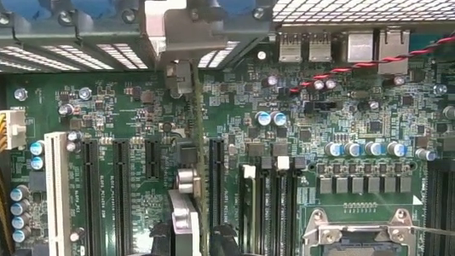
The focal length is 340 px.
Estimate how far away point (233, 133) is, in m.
0.22
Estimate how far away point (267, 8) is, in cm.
10.7
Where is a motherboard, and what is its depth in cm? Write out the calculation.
Position in the image: (315, 171)
Edge pixels: (11, 177), (430, 179)
Apparent size = sqrt((430 - 11)**2 + (179 - 177)**2) = 419 px
Actual size ~ 27.8 cm
Distance from the camera = focal length * actual size / apparent size = 340 * 27.8 / 419 = 22.6 cm
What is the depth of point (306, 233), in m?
0.22
